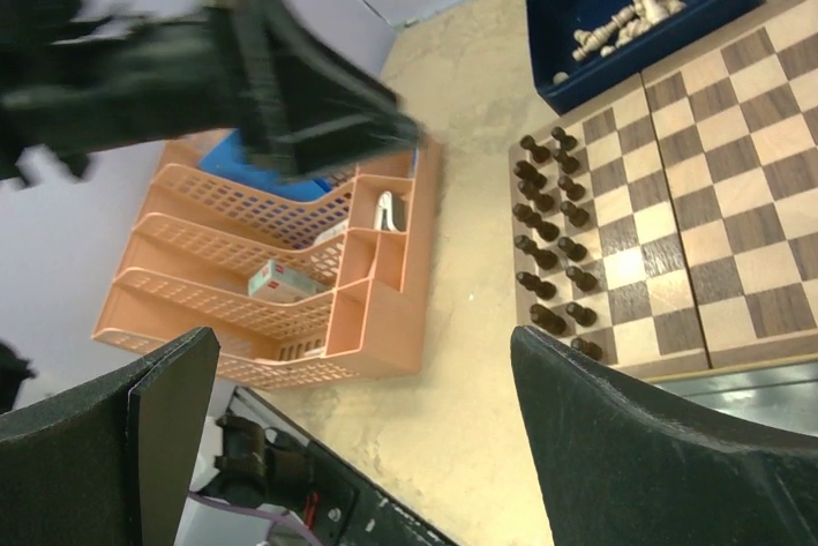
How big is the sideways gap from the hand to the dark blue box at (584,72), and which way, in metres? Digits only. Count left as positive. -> -0.204
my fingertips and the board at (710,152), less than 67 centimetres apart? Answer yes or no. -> yes
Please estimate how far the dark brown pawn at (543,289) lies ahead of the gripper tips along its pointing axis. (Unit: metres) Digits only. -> 0.188
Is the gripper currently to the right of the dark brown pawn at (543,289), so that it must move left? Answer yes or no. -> no
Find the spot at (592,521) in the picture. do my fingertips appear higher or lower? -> higher
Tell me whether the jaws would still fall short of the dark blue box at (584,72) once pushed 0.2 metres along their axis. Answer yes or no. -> yes
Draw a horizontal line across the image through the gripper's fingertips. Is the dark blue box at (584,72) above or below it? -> above
